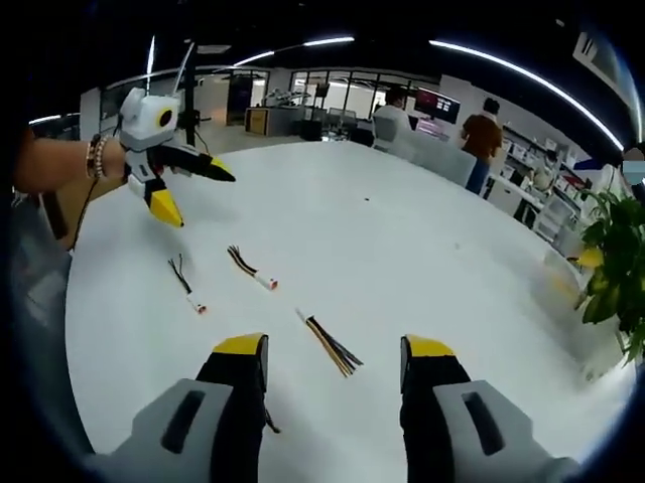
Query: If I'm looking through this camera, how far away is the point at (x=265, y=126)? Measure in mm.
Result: 4245
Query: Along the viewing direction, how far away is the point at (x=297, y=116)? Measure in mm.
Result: 4543
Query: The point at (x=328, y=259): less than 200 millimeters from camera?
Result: No
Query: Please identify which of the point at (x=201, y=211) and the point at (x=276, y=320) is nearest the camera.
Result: point at (x=276, y=320)
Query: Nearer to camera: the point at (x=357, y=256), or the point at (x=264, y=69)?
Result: point at (x=357, y=256)
